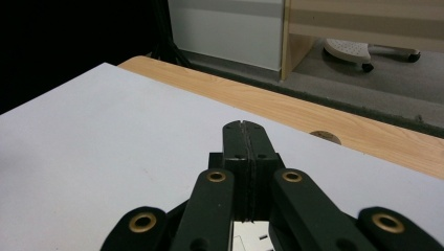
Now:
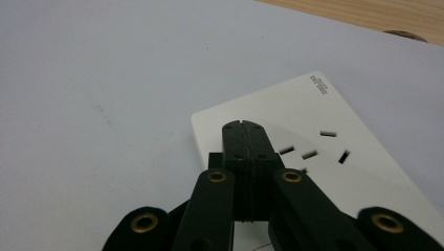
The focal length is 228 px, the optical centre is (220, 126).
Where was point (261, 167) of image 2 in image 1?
on the gripper
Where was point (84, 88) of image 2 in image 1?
[135, 158]
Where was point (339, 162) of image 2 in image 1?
hidden
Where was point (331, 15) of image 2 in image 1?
[286, 118]
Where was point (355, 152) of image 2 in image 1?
hidden
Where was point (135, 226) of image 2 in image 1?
on the gripper
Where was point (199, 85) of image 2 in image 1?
[204, 160]
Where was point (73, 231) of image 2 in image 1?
hidden
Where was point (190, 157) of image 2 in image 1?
hidden
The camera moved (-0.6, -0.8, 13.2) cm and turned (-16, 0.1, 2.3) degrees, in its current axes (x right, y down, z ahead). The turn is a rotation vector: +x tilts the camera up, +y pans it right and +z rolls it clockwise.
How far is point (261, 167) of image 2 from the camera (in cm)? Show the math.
Match in image 1: it moves with the camera, so can't triangulate
Depth by eye: about 7.6 cm
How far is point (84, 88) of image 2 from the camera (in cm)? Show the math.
Match in image 1: (135, 158)
Lens distortion: small
Without the rotation = (135, 158) rotated by (16, -0.1, -2.3) degrees = (135, 97)
Disparity in x = 135 - 84 = 51 px
Pixels from centre = 135 - 220 = -85 px
Depth = (focal length * move right - pixels from centre * move ahead) / disparity = (228 * (-0.6) - (-85) * 13.2) / 51 = (-136.8 - (-1122)) / 51 = 985.2 / 51 = 19.3 cm
